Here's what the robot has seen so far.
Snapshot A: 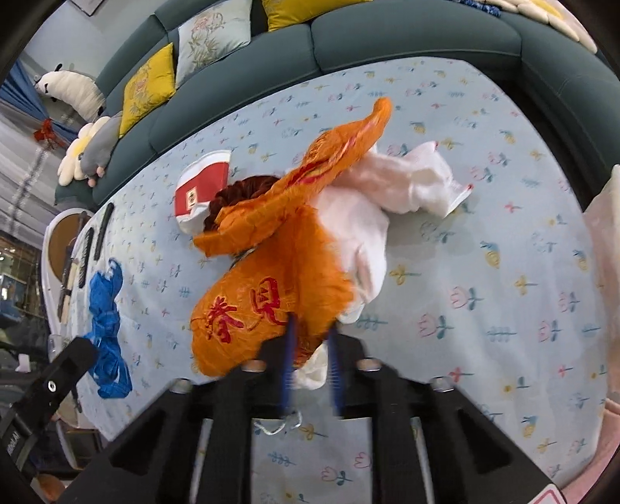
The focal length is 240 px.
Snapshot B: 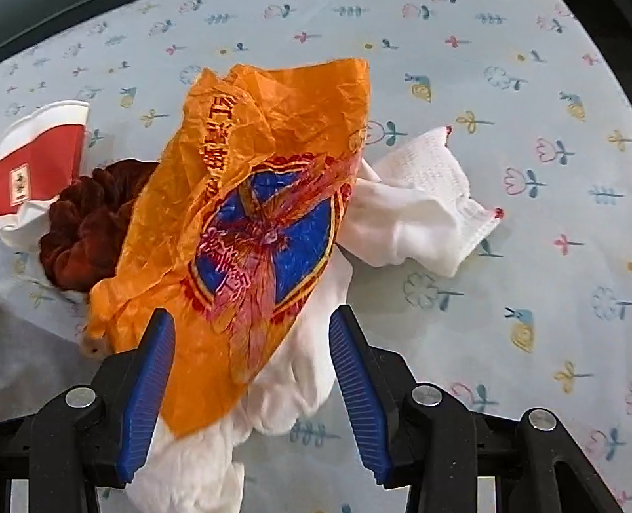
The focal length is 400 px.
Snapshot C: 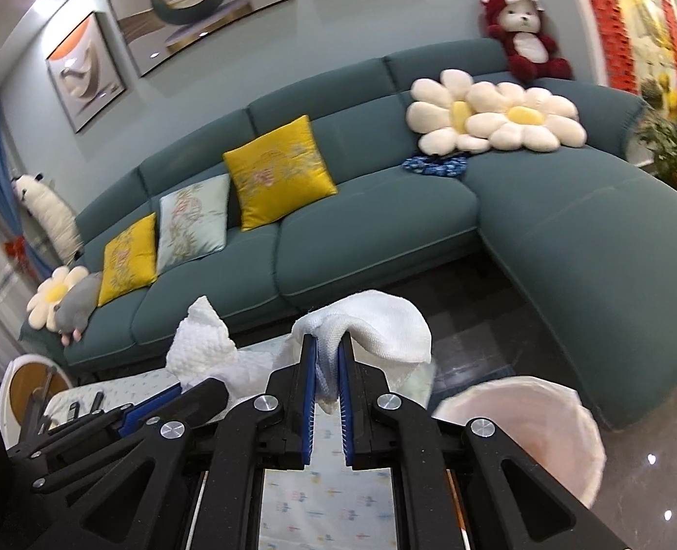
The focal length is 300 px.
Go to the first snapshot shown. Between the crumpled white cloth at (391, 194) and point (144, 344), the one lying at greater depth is point (144, 344).
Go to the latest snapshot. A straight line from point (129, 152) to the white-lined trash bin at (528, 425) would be 204.8cm long.
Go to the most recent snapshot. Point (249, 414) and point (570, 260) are 69.8cm apart.
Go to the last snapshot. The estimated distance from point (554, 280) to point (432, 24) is 148.0cm.
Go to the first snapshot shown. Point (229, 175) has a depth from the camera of 27.1cm.
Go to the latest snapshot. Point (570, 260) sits 51.9cm from the camera.
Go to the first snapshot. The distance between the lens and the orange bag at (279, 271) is 14.7cm.
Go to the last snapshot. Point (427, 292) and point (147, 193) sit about 153.9cm from each other.
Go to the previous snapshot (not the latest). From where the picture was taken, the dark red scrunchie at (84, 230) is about 16.6cm away.
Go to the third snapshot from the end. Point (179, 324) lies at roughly 22.5cm from the camera.
